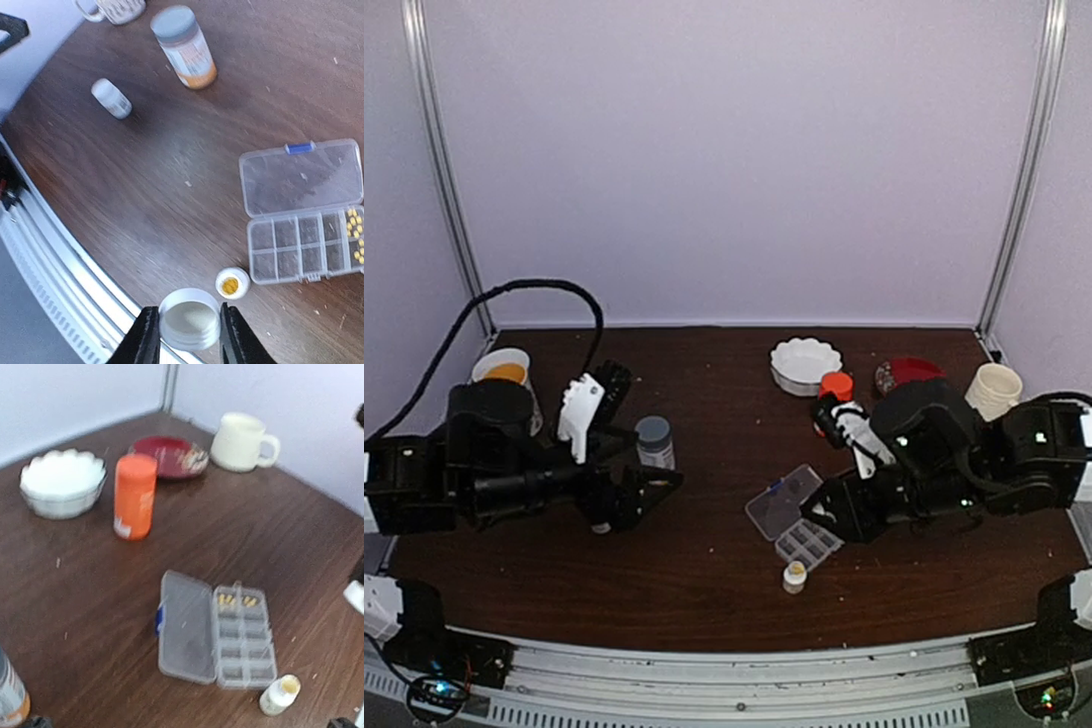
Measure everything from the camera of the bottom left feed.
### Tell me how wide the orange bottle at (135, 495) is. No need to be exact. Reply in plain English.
The real-world width of the orange bottle at (135, 495) is close to 0.05 metres.

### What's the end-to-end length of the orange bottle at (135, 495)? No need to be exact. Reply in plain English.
Lengthwise, the orange bottle at (135, 495) comes in at around 0.12 metres.

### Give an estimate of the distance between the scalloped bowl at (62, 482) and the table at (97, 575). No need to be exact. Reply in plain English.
Between the scalloped bowl at (62, 482) and the table at (97, 575), the distance is 0.20 metres.

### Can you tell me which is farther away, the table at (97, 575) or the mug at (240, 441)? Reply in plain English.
Depth comparison of the table at (97, 575) and the mug at (240, 441): the farther is the mug.

